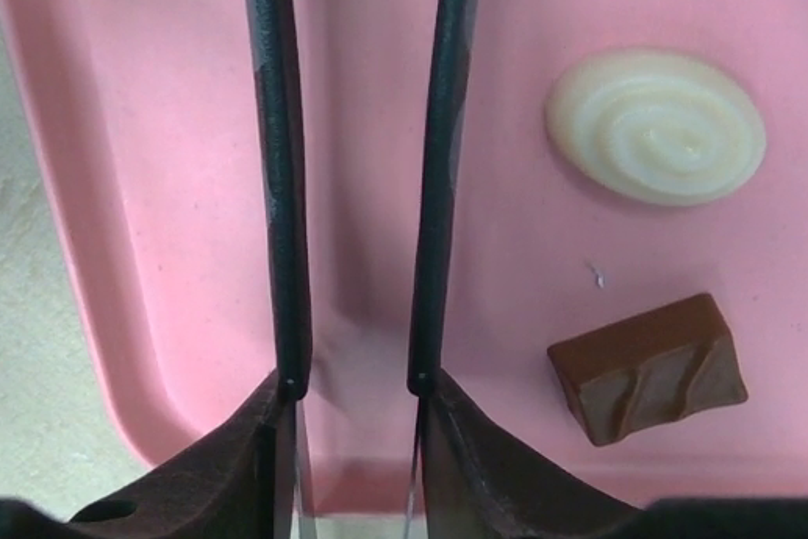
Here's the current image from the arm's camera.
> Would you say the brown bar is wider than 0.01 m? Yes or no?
Yes.
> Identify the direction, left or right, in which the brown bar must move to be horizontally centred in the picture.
Left.
